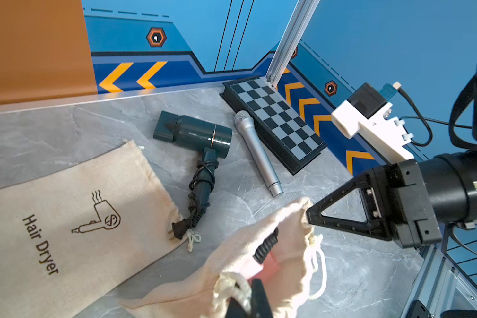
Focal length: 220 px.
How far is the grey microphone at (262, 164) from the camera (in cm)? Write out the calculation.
Real size ≈ 23.0 cm
Endpoints: (239, 111), (276, 196)
Size in pixels = √((276 − 239)² + (196 − 111)²) = 93 px
Depth = focal length × real size ÷ size in pixels = 220 × 23.0 ÷ 93 = 54.4 cm
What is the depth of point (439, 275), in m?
0.56
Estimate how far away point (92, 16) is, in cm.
40.1
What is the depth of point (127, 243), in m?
0.34
